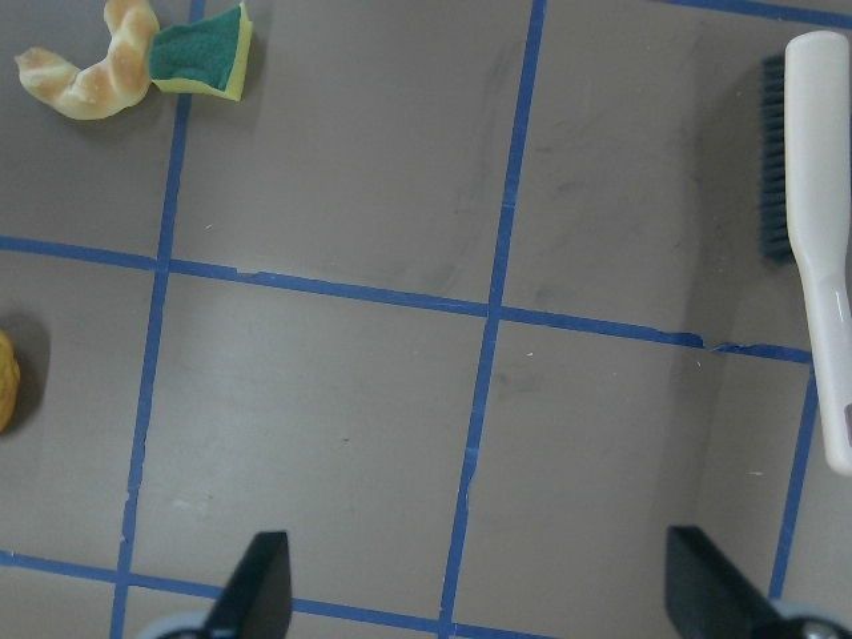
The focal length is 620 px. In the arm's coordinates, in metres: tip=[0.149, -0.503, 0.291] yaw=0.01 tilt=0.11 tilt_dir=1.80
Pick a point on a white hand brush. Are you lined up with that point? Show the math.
White hand brush: pixel (819, 226)
Spot straight below the gripper: (456, 404)
Error right in the image ≈ 0.230 m
Error up in the image ≈ 0.118 m
Image right, in the arm's axes = (cos(yaw), sin(yaw)) = (cos(0.01), sin(0.01)) = (1.000, 0.010)
Image up, in the arm's axes = (-sin(yaw), cos(yaw)) = (-0.010, 1.000)
Move = error right × image right + error up × image up = 0.230 × (1.000, 0.010) + 0.118 × (-0.010, 1.000) = (0.229, 0.120) m
Goal = tip + move = (0.149, -0.503) + (0.229, 0.120) = (0.378, -0.383) m
Length of the move = √(0.229² + 0.120²) = 0.259 m
Lined up (within 0.02 m)? 0.259 ≥ 0.02, so no
